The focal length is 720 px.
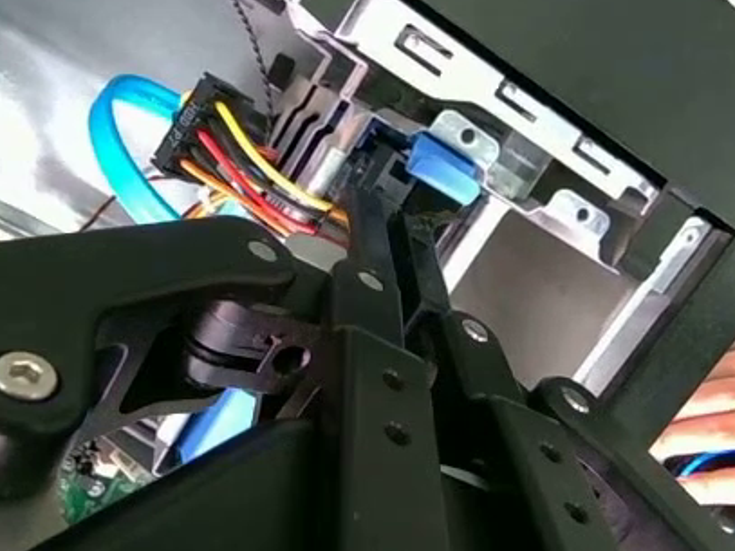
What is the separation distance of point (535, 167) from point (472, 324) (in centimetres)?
5.6

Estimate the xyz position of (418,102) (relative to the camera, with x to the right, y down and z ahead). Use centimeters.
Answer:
(1.2, -4.1, 17.1)

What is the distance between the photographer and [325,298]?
0.388 ft

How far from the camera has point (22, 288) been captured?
78mm

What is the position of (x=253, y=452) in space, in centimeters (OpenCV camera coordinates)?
(-1.3, 2.0, 8.1)

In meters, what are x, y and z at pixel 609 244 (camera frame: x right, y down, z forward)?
(0.059, -0.007, 0.178)

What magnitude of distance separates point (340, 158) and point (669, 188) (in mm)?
75

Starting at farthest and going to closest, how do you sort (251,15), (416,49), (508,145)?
(251,15), (508,145), (416,49)

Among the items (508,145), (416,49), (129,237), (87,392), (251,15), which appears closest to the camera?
(87,392)

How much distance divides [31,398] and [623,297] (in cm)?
14.9

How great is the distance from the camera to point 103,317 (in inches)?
3.24

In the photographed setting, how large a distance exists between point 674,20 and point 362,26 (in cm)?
6.4

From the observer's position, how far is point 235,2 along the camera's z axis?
11.33 inches

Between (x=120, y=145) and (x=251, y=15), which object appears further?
(x=251, y=15)

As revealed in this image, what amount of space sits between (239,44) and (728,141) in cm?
19.9

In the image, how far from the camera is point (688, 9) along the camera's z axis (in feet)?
0.491

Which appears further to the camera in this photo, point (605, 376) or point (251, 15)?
point (251, 15)

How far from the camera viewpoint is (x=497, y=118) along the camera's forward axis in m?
0.165

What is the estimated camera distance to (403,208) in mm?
169

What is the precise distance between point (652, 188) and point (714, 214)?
0.048 feet

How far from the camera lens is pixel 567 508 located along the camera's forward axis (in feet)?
0.279

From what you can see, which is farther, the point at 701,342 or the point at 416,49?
the point at 701,342

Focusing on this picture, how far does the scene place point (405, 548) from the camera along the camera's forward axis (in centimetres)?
6.8
